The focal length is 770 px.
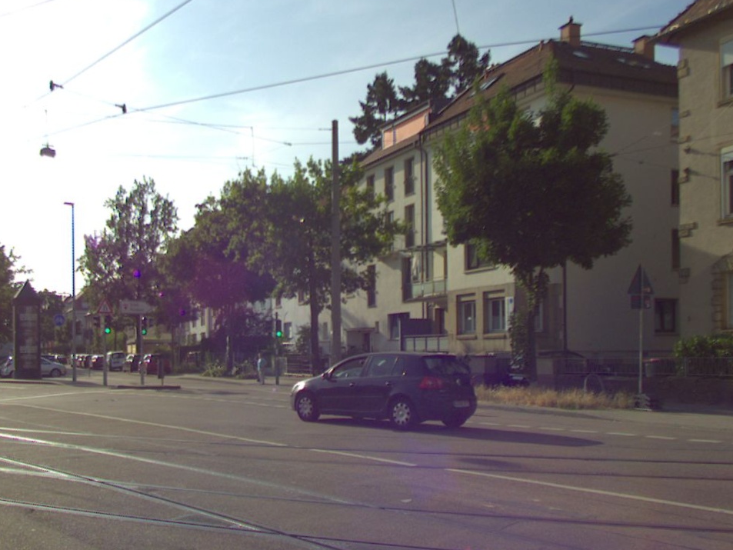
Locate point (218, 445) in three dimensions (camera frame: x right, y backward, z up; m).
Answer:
(-2.22, -11.30, -2.51)

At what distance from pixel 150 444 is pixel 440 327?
32.2m

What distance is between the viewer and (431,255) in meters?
43.3

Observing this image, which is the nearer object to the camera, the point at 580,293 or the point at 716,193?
the point at 716,193

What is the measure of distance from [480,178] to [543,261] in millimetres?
3111

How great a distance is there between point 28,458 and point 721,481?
27.3 ft

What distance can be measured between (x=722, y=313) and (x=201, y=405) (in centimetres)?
1853

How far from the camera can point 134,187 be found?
69.0 meters

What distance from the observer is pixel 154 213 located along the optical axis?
66108 mm

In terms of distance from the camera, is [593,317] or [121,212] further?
[121,212]

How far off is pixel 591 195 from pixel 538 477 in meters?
13.4

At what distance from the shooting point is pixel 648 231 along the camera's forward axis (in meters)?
37.9

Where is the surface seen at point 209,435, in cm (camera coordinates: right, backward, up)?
(-268, -1284, -268)

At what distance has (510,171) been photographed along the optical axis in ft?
67.5

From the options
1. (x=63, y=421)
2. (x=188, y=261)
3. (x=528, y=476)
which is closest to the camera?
(x=528, y=476)

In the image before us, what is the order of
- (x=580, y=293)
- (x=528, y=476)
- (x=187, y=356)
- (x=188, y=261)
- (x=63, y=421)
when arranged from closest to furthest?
(x=528, y=476) < (x=63, y=421) < (x=580, y=293) < (x=188, y=261) < (x=187, y=356)

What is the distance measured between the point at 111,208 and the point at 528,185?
5302cm

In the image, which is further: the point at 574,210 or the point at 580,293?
the point at 580,293

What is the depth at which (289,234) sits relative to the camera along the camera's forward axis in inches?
1344

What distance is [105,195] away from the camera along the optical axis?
2681 inches

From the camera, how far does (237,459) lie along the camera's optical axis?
9.76 metres

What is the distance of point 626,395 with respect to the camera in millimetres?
20266

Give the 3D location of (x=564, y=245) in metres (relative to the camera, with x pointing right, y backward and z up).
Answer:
(5.03, -21.51, 0.71)
